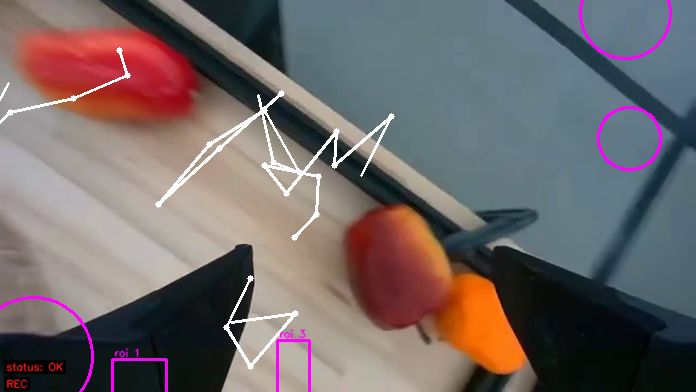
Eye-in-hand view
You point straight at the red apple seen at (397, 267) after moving 2.4 cm right and 6.8 cm down.
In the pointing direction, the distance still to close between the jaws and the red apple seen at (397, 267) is 10.5 cm.
